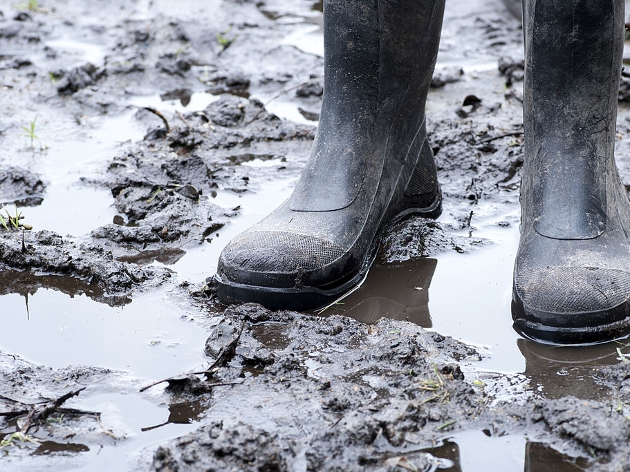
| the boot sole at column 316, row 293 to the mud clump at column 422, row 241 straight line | 142 mm |
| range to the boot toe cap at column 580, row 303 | 908 mm |
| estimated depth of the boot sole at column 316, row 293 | 976 mm |
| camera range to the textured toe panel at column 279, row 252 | 964 mm |
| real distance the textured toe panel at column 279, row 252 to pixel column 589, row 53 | 303 mm |
